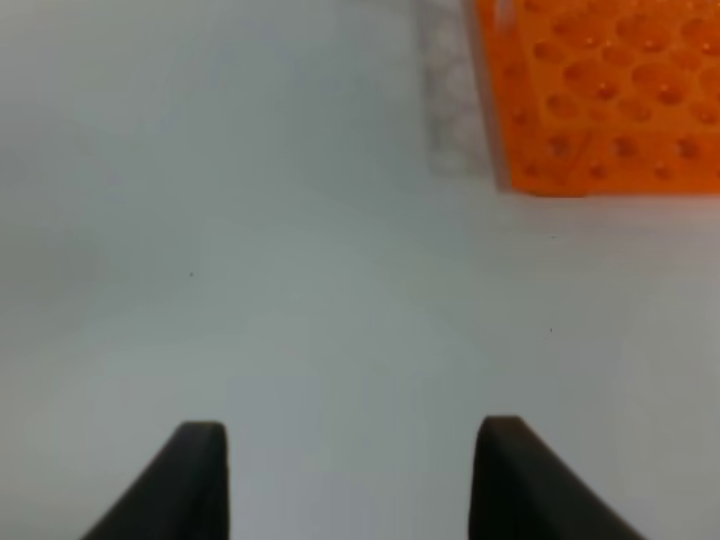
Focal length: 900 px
Operator: Of pixel (17, 31) and pixel (258, 323), which lies nearer to the camera? Answer in JSON.
Robot: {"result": "pixel (258, 323)"}
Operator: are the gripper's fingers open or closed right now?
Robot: they're open
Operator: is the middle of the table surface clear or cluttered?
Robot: it's clear, with nothing but a few tiny specks on it.
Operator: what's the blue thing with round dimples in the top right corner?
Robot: it's orange, not blue
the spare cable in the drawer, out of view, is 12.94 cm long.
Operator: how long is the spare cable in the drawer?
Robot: the spare cable is 12.94 cm long.
Operator: What is the depth value of the spot at pixel (649, 78), in centimeters? A rough figure will do. Answer in JSON.
Robot: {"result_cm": 46}
